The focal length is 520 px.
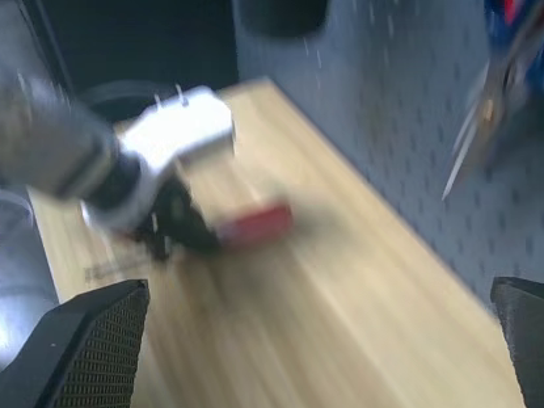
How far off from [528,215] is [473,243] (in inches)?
2.42

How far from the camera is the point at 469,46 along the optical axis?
1.027 feet

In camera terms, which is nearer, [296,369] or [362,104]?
[296,369]

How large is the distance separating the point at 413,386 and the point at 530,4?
0.24 metres

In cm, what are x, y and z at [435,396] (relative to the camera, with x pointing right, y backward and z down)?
(10.9, -33.3, 12.8)

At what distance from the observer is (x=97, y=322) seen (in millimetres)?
76

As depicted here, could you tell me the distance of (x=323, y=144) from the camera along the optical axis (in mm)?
536

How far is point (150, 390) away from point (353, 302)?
0.16 meters

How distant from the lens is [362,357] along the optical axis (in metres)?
0.36

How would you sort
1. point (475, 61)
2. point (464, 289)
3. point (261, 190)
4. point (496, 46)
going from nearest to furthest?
point (496, 46)
point (475, 61)
point (464, 289)
point (261, 190)

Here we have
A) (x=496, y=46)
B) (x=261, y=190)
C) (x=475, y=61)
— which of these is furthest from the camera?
(x=261, y=190)

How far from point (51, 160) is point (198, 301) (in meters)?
0.16

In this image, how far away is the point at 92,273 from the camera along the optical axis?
17.02 inches

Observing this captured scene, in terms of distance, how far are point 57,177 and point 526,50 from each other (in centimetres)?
25.9

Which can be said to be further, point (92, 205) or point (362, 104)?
point (362, 104)

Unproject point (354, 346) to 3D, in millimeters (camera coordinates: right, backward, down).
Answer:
(59, -364, 102)

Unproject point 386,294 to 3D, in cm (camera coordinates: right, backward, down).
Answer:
(8.8, -39.5, 7.0)

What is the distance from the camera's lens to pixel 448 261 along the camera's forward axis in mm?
401

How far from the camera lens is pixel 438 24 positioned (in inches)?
13.09

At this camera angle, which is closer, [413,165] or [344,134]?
[413,165]

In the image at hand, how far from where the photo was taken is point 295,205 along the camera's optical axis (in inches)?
18.65

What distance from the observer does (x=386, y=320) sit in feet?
1.24

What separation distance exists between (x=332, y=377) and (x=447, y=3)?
0.25m
